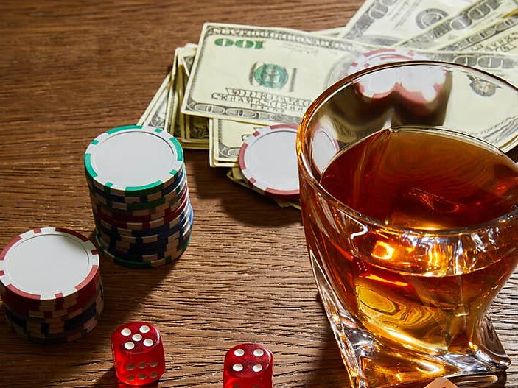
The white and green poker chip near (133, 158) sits 0.609 m from the camera.
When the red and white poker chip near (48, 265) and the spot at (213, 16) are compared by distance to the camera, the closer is the red and white poker chip near (48, 265).
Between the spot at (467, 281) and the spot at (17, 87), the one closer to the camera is the spot at (467, 281).
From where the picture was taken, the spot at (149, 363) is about 0.571 m away.
